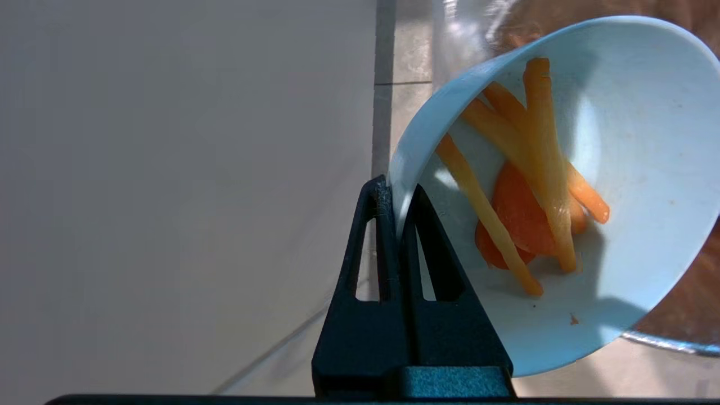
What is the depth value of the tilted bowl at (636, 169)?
Approximately 13.8 centimetres.

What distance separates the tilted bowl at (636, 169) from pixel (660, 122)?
Approximately 2.0 centimetres.

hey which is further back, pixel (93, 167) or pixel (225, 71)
Pixel (225, 71).

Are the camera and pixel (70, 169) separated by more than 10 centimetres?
Yes.

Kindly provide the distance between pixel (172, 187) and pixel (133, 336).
Approximately 7.6 centimetres.

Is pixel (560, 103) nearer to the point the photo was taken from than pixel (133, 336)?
Yes.

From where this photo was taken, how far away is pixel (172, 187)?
Approximately 19.0 centimetres.

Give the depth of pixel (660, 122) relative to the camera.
Approximately 12.4 centimetres.

